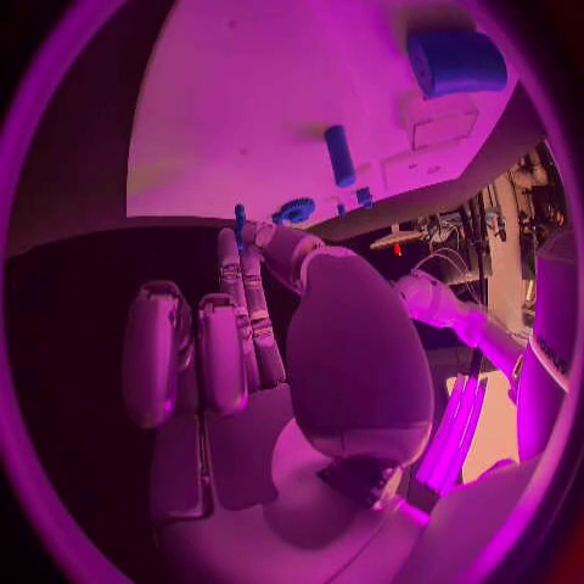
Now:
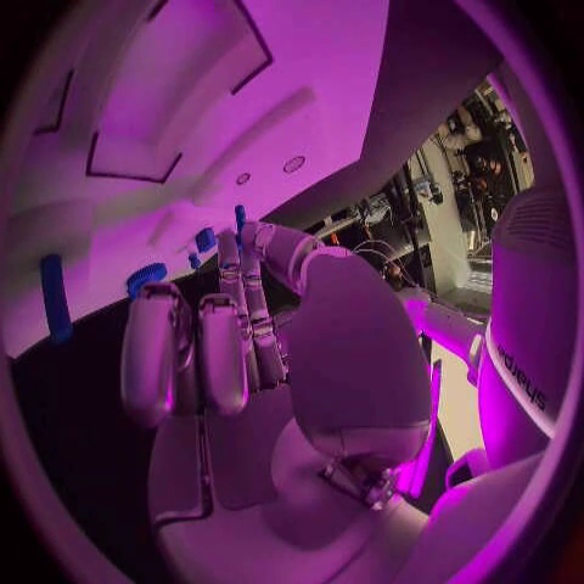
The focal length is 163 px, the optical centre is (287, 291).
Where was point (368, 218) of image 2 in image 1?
[435, 235]
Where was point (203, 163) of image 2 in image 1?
[408, 149]
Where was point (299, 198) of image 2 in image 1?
[410, 194]
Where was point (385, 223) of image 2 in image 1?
[450, 245]
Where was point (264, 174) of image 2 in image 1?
[418, 169]
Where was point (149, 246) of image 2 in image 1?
[333, 180]
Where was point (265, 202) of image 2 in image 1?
[398, 188]
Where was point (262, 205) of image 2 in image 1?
[395, 188]
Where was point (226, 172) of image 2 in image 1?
[411, 159]
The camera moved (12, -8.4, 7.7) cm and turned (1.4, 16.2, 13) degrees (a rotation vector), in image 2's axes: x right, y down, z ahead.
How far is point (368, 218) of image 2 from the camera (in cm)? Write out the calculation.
In image 1: (435, 235)
Lens distortion: too large to triangulate
Estimated depth ≈ 130.2 cm
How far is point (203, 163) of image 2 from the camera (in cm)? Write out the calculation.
In image 1: (408, 149)
Lens distortion: too large to triangulate
Estimated depth ≈ 8.6 cm
